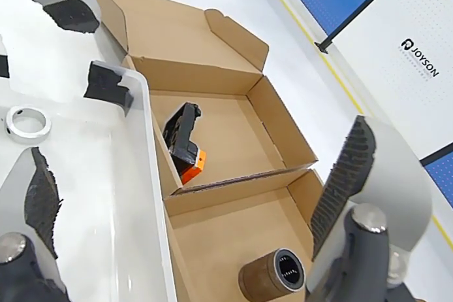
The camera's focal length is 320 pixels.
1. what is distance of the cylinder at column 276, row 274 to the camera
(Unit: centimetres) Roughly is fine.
36 centimetres.
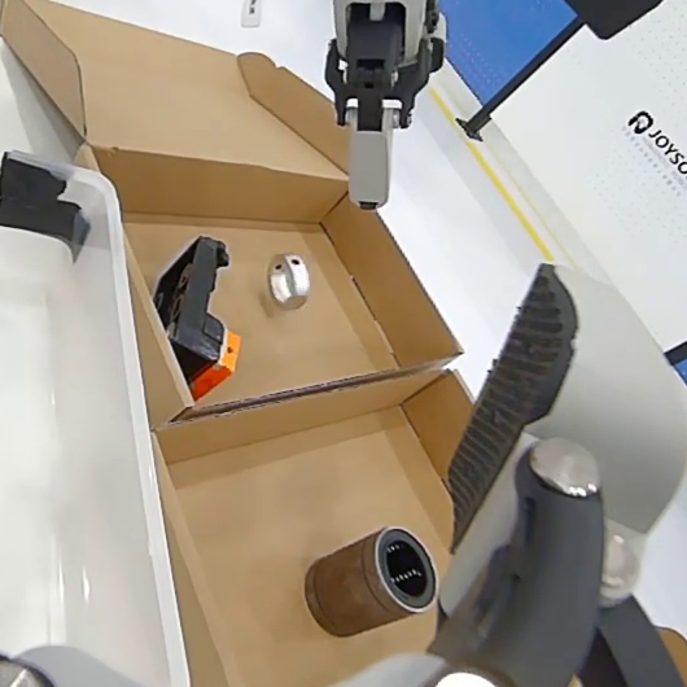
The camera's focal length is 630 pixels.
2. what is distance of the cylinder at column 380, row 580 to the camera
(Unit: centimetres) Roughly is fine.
36 centimetres.
